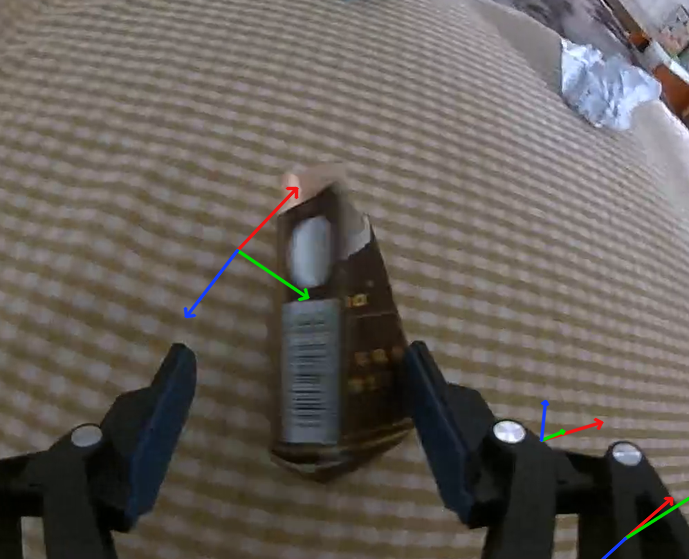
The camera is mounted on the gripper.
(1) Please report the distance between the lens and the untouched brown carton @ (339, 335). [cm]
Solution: About 11.5 cm
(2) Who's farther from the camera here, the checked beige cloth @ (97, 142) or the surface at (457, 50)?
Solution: The surface at (457, 50)
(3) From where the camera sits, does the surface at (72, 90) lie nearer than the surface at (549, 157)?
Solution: Yes
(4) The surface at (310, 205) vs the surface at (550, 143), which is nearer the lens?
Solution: The surface at (310, 205)
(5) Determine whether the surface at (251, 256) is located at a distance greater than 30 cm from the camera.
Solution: No
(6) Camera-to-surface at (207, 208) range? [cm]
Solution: About 15.3 cm
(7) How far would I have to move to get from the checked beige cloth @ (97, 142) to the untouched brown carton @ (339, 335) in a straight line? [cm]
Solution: About 12.9 cm
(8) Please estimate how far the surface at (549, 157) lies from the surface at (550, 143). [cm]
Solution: About 1.4 cm
